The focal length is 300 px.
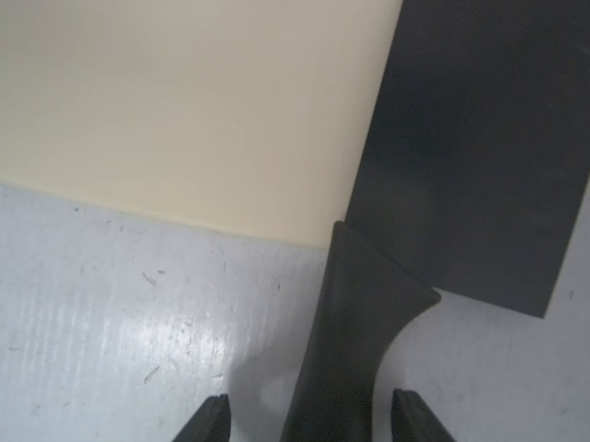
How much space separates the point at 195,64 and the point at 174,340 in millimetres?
82

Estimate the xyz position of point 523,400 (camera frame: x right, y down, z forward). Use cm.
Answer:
(7.1, 5.3, 9.9)

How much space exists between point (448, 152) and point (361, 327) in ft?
0.179

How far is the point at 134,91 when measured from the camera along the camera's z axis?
0.092 metres

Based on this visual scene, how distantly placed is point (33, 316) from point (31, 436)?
0.126 feet

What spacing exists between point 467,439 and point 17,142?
16.9cm

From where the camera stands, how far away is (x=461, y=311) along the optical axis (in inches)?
3.82

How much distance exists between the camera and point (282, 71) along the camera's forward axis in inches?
3.66

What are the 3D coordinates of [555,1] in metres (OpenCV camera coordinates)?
(0.074, -0.059, 0.093)

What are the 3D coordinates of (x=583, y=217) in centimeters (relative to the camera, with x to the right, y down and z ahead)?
(8.8, -0.1, 9.9)

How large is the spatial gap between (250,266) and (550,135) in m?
0.097

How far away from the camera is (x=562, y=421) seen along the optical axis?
99 mm

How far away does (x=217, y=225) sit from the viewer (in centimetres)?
9.4

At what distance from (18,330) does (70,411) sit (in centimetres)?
3.1

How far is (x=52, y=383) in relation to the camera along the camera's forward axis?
0.094 metres

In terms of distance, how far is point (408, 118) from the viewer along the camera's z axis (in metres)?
0.092

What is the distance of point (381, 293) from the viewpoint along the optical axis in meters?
0.089

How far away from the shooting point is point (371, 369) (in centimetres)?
8.8
